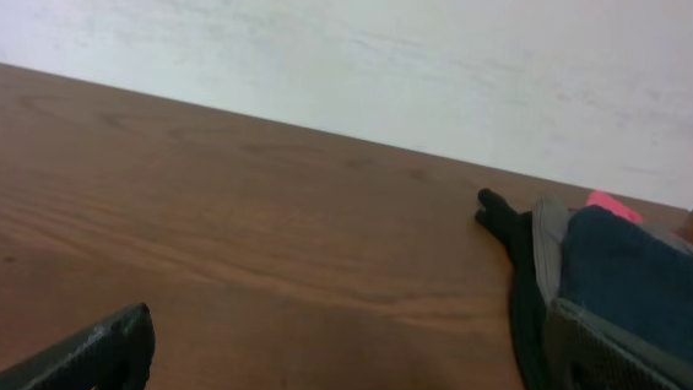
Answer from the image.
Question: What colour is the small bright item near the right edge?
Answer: It is bright pink.

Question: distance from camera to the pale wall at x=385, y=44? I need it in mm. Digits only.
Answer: 537

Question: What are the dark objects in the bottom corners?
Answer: The gripper's fingers

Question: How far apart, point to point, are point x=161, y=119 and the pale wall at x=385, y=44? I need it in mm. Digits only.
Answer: 322

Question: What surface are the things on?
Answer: A brown wooden surface

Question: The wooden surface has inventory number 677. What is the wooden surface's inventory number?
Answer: 677

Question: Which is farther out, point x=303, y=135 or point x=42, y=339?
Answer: point x=303, y=135

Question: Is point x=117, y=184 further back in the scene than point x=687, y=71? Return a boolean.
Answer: False

